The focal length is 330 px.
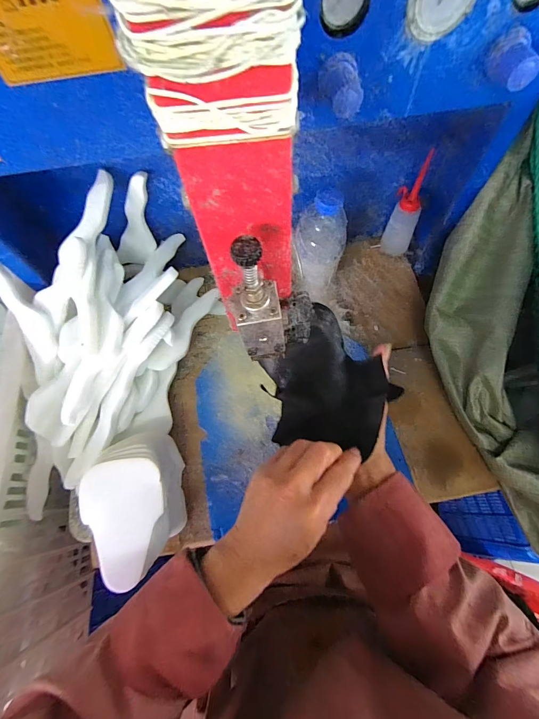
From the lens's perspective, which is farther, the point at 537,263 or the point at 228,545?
the point at 537,263

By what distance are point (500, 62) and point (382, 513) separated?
0.447 metres

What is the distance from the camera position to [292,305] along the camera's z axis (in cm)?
27.7

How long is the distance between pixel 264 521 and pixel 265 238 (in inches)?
8.81

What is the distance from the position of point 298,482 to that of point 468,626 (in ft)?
0.628

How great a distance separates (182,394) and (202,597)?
0.325 meters

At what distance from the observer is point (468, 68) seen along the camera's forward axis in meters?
0.317

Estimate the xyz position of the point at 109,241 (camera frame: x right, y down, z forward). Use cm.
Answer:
(-27.2, -20.1, 56.3)

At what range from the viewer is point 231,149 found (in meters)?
0.159

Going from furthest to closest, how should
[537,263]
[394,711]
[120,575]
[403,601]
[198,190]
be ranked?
[537,263]
[120,575]
[403,601]
[394,711]
[198,190]

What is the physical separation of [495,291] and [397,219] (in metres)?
0.216

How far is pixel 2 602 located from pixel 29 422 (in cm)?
24.7

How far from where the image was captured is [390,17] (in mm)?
275

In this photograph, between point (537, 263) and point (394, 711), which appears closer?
point (394, 711)

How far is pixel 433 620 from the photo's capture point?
0.942 feet

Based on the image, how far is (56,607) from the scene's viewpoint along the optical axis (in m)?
0.570

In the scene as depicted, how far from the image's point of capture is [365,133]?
0.473 meters

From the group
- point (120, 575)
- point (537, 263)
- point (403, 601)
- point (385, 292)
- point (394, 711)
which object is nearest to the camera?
point (394, 711)

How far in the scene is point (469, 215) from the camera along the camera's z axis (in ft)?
1.513

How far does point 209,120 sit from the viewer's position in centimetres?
14.3

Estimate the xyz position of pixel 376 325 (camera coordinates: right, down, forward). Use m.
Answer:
(0.190, -0.060, 0.587)

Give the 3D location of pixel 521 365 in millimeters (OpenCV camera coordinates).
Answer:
(402, 10, 526)

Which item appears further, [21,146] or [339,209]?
[339,209]
